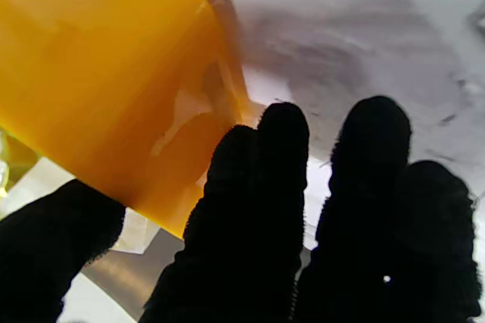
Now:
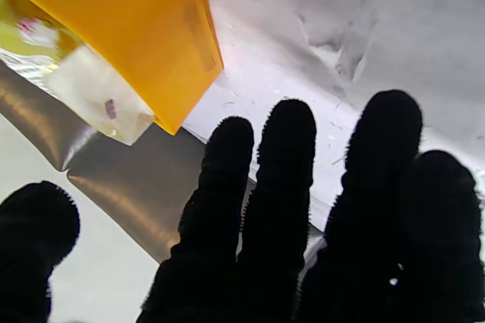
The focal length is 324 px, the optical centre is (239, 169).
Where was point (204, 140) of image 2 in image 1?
hidden
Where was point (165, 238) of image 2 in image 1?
hidden
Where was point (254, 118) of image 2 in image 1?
hidden
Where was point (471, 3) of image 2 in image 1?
out of view
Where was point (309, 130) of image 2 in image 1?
on the gripper
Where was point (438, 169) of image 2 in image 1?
on the gripper
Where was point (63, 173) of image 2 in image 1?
hidden
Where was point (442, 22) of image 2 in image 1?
out of view
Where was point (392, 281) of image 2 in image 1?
on the gripper
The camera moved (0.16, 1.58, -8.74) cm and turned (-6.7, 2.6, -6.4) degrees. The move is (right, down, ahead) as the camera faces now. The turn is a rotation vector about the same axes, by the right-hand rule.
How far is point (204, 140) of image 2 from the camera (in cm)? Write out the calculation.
In image 1: hidden, so can't triangulate
Depth by eye: about 49.1 cm
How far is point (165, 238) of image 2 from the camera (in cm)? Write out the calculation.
In image 1: hidden, so can't triangulate
Depth by eye: about 49.2 cm
